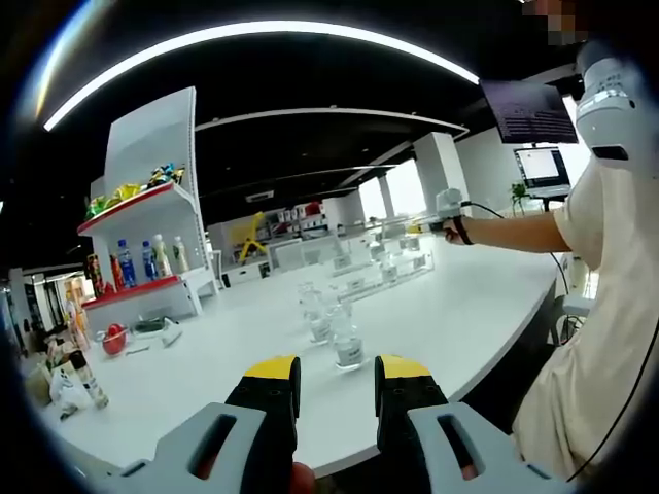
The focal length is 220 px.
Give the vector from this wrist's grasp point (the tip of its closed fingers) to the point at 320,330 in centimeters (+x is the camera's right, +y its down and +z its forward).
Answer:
(-2.4, 8.9, 24.2)

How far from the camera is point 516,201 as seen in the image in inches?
85.33

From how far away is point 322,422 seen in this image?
184mm

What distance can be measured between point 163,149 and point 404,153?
5507mm

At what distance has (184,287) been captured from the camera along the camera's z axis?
666mm

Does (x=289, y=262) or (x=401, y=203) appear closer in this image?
(x=289, y=262)

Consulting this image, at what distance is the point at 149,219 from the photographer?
2.636 feet

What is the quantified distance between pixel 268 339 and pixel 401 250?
0.471 metres

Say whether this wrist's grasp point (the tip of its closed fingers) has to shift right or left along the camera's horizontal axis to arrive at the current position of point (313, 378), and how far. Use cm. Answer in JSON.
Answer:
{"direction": "left", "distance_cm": 3.0}

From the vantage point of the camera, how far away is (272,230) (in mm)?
5296

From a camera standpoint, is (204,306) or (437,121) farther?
(437,121)

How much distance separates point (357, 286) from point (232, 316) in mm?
423

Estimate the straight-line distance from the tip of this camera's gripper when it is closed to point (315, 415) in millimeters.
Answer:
156

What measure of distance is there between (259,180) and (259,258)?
9.777 ft

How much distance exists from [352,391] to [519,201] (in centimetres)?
323.8

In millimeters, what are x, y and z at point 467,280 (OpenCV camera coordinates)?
(334, 73, 478)

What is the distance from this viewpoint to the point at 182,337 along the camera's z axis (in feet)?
1.633

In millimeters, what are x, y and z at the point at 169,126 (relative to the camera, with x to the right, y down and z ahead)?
(-1000, -754, 851)

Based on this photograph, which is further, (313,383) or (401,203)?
(401,203)

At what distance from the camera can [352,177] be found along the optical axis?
569.3 cm

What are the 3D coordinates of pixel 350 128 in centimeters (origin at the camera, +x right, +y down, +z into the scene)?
(27.4, -234.2, 366.0)

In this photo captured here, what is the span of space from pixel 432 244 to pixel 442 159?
391.8 cm

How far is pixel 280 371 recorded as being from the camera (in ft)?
0.295

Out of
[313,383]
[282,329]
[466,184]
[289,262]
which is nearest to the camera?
[313,383]

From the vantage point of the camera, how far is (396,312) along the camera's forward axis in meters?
0.432

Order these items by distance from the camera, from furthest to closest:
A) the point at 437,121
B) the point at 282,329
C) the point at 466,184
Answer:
the point at 466,184 > the point at 437,121 > the point at 282,329

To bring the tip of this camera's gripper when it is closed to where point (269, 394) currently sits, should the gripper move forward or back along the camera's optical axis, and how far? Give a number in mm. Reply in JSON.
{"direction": "back", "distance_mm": 53}
